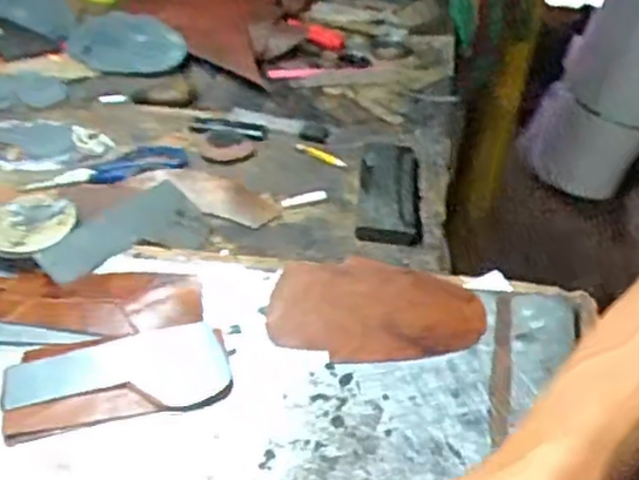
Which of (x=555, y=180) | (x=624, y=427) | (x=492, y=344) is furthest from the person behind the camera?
(x=555, y=180)

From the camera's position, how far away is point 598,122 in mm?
2249

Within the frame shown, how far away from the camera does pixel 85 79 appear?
91.8 centimetres

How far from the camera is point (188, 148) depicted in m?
0.775

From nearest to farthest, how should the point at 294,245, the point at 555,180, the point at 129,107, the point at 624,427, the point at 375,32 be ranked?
the point at 624,427 → the point at 294,245 → the point at 129,107 → the point at 375,32 → the point at 555,180

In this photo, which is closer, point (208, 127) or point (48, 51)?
point (208, 127)

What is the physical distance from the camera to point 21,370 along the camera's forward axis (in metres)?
0.519

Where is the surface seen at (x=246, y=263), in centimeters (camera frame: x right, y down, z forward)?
(-5.8, 1.8, 60.7)

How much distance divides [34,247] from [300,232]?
225 mm

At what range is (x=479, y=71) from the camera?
44.07 inches

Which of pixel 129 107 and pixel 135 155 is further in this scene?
pixel 129 107

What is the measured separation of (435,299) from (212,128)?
0.353 metres

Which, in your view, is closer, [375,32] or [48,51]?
[48,51]

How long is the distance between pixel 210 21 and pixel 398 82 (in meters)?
0.254

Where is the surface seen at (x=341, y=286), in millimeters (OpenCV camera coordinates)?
(16, 35, 574)

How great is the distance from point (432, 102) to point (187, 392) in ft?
1.756

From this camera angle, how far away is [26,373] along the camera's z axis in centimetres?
51.7

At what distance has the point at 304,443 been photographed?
477 mm

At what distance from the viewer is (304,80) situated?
3.123ft

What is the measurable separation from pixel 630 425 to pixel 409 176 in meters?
0.464

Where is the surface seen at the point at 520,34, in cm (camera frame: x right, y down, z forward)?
(33.0, -33.7, 129.6)

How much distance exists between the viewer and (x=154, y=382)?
1.664 ft

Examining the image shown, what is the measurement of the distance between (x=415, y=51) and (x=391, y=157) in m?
0.304
